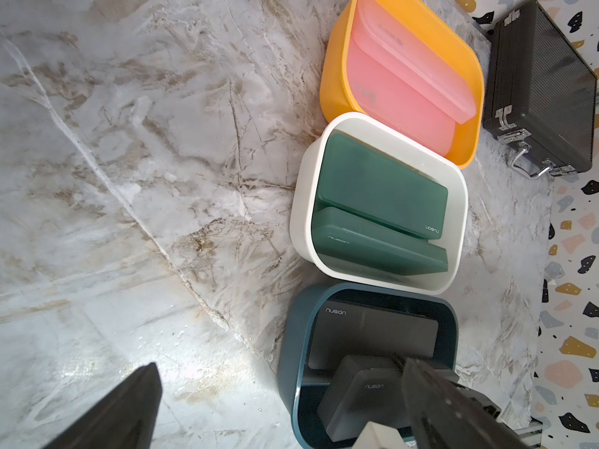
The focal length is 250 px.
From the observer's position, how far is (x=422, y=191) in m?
0.34

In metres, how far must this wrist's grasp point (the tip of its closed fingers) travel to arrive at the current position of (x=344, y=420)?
0.18

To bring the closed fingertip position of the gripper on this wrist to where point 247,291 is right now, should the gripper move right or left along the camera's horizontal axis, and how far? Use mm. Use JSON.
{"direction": "left", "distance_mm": 53}

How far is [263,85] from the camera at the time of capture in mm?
293

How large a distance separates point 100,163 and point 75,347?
152 millimetres

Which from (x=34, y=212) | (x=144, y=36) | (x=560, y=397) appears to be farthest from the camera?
(x=560, y=397)

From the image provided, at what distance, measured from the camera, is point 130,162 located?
22.6 centimetres

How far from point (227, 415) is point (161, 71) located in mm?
340

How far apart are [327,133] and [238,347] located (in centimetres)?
23.2

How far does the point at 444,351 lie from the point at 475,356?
0.20 m

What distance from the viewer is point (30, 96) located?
0.633 feet

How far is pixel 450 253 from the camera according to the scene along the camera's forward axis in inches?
14.27

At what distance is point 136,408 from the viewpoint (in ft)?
0.24

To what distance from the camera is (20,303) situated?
18.6 centimetres

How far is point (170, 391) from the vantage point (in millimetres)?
238

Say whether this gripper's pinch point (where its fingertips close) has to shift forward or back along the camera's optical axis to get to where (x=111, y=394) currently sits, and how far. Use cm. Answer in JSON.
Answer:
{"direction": "back", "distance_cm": 2.3}

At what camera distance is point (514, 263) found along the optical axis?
0.56m

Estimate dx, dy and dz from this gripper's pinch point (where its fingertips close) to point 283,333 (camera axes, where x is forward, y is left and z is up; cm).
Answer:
(20.6, 1.4, -6.9)

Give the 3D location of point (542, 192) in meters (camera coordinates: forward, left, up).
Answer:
(0.627, -0.557, 0.068)

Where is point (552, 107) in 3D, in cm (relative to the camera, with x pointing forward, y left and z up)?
(50.0, -45.5, 19.8)

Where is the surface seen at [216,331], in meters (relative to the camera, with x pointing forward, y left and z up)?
(0.260, 0.090, -0.107)

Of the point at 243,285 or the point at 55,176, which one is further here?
the point at 243,285

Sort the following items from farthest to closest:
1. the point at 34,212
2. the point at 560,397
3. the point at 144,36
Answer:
the point at 560,397, the point at 144,36, the point at 34,212

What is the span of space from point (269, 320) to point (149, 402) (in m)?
0.21

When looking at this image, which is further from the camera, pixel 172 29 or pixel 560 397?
pixel 560 397

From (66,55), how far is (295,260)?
281mm

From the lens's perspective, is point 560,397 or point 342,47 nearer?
point 342,47
